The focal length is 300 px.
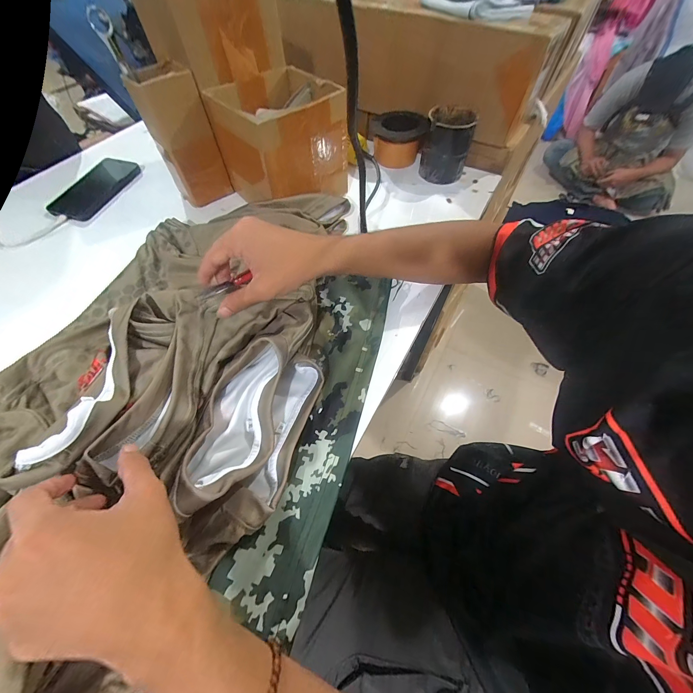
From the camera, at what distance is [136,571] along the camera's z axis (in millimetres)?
179

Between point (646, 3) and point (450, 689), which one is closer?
point (450, 689)

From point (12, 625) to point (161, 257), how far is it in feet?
1.312

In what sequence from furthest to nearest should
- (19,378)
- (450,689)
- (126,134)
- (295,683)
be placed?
(126,134)
(450,689)
(19,378)
(295,683)

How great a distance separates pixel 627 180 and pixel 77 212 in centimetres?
235.6

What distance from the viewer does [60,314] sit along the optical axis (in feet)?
1.456

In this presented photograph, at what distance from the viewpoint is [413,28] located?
0.570 meters

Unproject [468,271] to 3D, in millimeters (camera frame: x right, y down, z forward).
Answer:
(154, -95, 380)

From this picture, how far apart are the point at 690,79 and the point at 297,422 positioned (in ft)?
7.806

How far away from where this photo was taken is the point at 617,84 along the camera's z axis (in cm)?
161.5

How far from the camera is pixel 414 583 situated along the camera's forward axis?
0.407 m

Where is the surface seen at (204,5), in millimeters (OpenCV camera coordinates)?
(-179, -432, 381)

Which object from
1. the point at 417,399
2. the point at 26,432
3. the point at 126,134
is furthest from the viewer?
the point at 417,399

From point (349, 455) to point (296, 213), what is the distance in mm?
338

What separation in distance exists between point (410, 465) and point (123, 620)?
0.454 metres

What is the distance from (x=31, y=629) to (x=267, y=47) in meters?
0.706

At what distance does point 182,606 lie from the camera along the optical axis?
0.589ft

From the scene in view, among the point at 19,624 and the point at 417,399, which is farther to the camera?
the point at 417,399

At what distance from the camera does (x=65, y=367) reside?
33.1 cm

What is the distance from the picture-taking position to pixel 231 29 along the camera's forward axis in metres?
0.422

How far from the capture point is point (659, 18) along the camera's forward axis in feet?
4.506

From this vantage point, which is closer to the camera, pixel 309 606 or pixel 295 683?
pixel 295 683

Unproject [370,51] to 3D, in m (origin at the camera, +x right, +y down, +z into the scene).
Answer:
(0.059, -0.717, 0.731)
